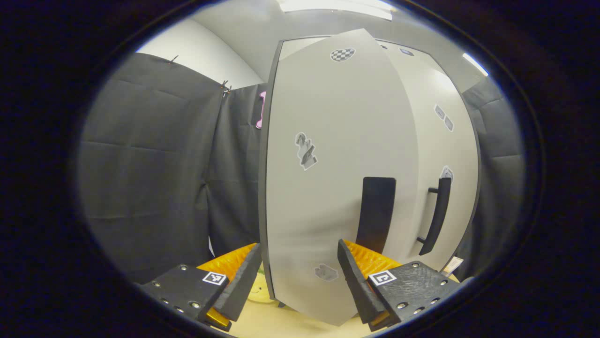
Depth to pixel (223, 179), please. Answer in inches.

34.2 in

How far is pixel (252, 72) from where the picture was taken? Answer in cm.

194.9 cm

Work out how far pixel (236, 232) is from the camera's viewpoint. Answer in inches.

32.7 in

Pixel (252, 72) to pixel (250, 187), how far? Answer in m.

2.330 m

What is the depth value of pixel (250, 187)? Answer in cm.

85.4 cm

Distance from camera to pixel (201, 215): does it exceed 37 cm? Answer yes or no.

yes

